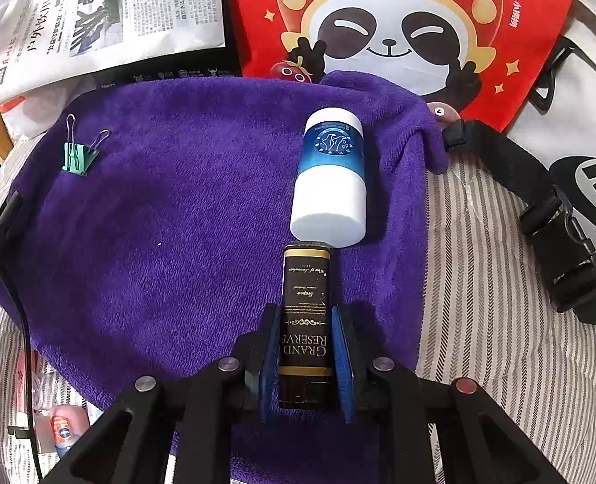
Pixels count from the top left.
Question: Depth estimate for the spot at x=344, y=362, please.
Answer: approx. 7.9 centimeters

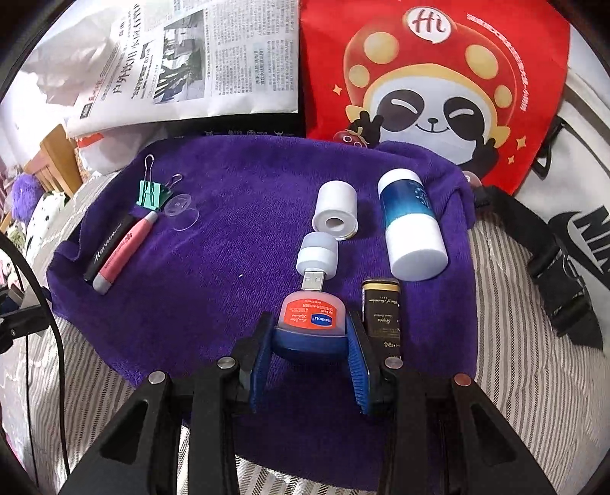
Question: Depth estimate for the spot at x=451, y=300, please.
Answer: approx. 11.1 centimeters

